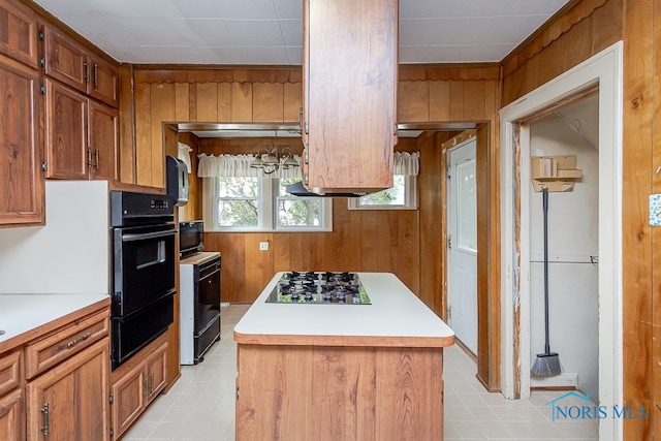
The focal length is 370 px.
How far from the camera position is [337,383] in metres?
1.53

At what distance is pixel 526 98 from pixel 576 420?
2088 mm

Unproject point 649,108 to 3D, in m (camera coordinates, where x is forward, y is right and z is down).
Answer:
(1.47, 1.27, -0.44)

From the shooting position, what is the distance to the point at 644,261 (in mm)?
1499

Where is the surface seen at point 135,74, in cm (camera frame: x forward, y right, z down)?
(272, -143, -107)

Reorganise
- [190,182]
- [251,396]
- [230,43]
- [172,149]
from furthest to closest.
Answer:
1. [190,182]
2. [172,149]
3. [230,43]
4. [251,396]

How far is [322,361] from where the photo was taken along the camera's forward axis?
1.52m

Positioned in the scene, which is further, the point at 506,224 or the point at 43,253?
the point at 506,224

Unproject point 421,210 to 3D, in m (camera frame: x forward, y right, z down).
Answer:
(4.78, 1.18, -0.13)

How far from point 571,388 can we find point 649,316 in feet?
5.35

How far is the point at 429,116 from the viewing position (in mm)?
2725

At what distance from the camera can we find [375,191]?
1671mm

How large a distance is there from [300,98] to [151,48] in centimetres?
102

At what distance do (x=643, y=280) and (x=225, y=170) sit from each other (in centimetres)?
436

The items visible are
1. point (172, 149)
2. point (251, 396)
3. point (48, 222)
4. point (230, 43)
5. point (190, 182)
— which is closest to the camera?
point (251, 396)

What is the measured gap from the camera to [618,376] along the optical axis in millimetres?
1620

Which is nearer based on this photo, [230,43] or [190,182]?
[230,43]

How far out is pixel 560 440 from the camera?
2164mm

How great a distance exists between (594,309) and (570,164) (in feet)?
3.59

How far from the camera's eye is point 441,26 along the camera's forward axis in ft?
7.11

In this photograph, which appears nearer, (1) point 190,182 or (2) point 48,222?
(2) point 48,222

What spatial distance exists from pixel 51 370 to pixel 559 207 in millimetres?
3196

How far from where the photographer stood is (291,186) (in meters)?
2.37
